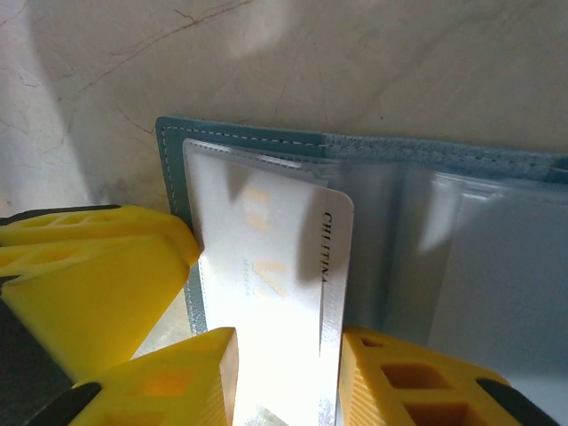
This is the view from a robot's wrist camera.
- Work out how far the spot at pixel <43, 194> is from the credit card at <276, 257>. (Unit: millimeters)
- 143 mm
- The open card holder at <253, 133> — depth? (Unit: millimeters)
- 89 mm
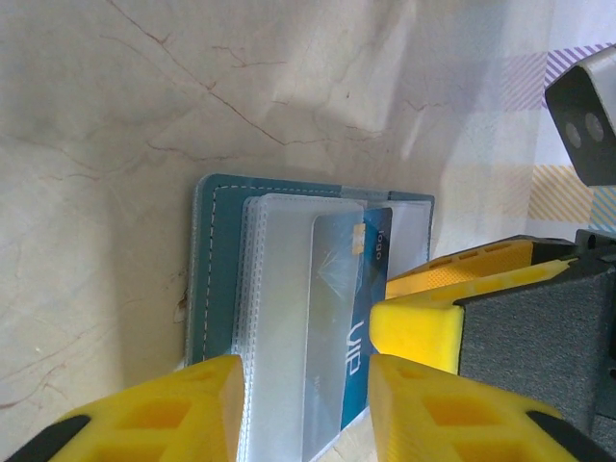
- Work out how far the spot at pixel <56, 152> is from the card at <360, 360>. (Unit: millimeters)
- 121 mm
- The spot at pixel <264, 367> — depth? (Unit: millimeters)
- 102 mm
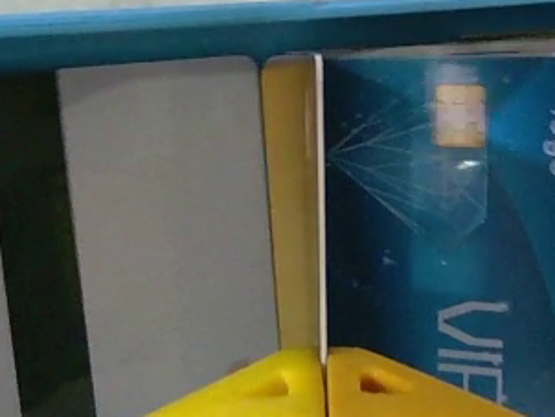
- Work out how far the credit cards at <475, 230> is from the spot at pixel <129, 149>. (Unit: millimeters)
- 63 mm
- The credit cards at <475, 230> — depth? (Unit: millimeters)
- 123 mm
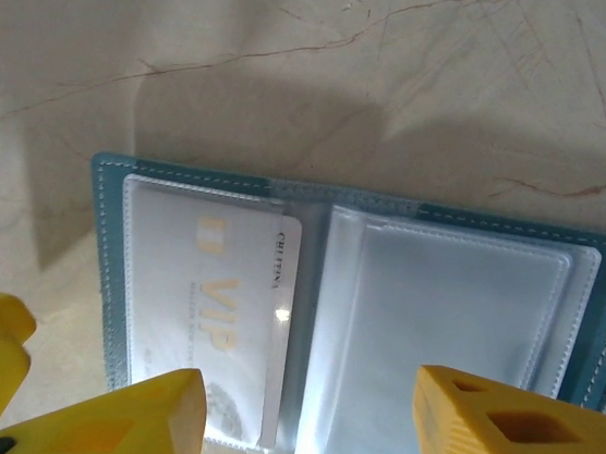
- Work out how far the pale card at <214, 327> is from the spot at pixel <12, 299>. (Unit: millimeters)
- 71 mm
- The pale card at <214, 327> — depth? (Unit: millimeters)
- 137 mm
